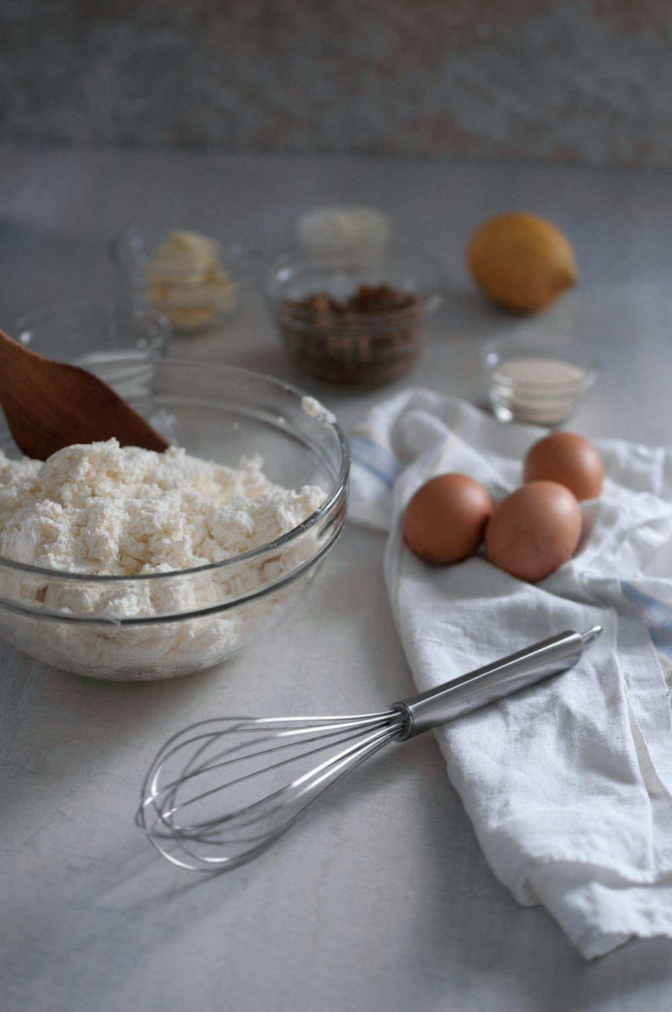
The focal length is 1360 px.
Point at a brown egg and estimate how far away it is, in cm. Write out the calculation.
Pixel: (533, 530)
Edge pixels: (500, 568), (569, 491)
Apparent span = sqrt((569 - 500)**2 + (568 - 491)**2) = 103 px
True span ~ 5.2 cm
Depth = focal length * true span / apparent span = 1360 * 5.2 / 103 = 68.7 cm
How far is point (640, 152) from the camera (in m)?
1.204
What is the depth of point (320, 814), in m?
0.599
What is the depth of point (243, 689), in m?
0.650
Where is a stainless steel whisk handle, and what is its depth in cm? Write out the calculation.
Pixel: (493, 680)
Edge pixels: (398, 739), (600, 631)
Apparent span = sqrt((600 - 398)**2 + (739 - 631)**2) = 229 px
True span ~ 10.4 cm
Depth = focal length * true span / apparent span = 1360 * 10.4 / 229 = 61.8 cm
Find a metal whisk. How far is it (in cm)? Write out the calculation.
Pixel: (253, 755)
Edge pixels: (140, 824), (601, 629)
Apparent span = sqrt((601 - 140)**2 + (824 - 629)**2) = 501 px
True span ~ 22.4 cm
Depth = focal length * true span / apparent span = 1360 * 22.4 / 501 = 60.8 cm
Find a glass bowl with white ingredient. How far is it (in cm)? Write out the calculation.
Pixel: (184, 273)
Edge pixels: (109, 252), (245, 289)
Apparent span = sqrt((245 - 109)**2 + (289 - 252)**2) = 141 px
True span ~ 9.7 cm
Depth = focal length * true span / apparent span = 1360 * 9.7 / 141 = 93.6 cm
